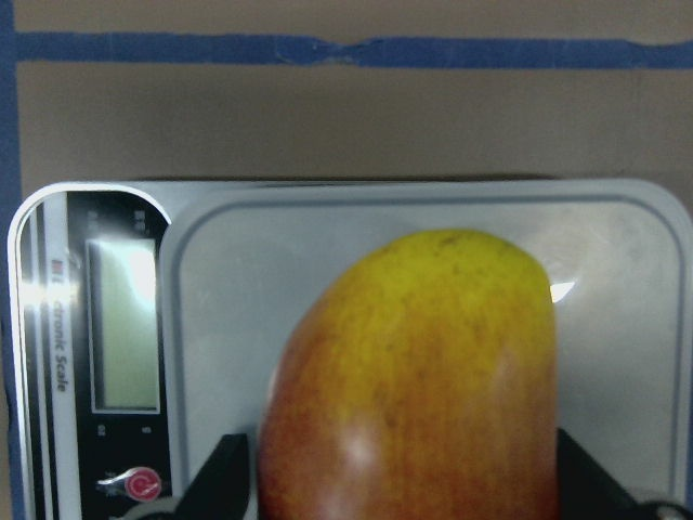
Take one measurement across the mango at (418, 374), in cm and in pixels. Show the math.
Real size ≈ 7.2 cm
Edges: (277, 374), (556, 374)
Size in pixels = 556 - 277 = 279 px
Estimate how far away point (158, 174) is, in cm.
17.5
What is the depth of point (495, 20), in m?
0.171
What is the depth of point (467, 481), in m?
0.109
